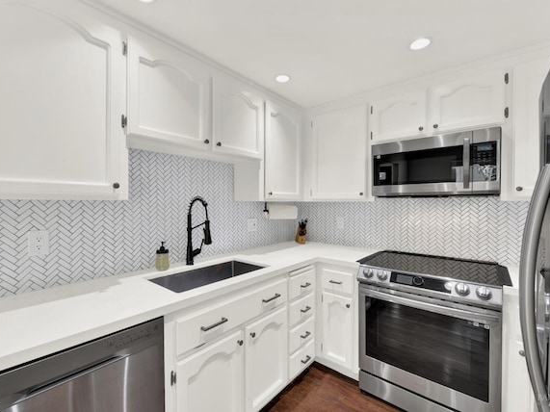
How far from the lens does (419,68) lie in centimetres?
186

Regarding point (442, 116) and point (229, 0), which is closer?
point (229, 0)

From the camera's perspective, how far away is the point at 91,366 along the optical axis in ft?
2.96

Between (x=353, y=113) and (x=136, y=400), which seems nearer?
(x=136, y=400)

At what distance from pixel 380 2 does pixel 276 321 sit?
5.95 feet

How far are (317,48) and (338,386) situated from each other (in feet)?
7.64

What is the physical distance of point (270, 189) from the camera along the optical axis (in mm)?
2176

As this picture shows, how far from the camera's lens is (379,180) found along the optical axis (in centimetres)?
211

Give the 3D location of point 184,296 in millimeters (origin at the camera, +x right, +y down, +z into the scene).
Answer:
(-412, 412, 1181)

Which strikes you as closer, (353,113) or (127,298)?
(127,298)

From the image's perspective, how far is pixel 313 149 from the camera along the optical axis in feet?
8.31

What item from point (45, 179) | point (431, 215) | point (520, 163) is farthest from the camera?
point (431, 215)

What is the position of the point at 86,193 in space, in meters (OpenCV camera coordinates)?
(-0.83, -0.05, 1.13)

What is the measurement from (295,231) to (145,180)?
1.76m

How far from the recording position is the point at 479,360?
1.53m

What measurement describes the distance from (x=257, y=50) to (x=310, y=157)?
1160mm

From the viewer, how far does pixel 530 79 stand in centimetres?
162

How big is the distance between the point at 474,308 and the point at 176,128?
194 cm

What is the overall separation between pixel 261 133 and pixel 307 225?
1.29 m

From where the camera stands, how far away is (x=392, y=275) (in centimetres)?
176

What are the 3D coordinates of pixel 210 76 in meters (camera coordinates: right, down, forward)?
(-0.41, -0.82, 1.66)

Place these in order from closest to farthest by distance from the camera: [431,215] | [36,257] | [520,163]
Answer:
1. [36,257]
2. [520,163]
3. [431,215]

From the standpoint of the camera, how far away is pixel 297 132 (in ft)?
8.21
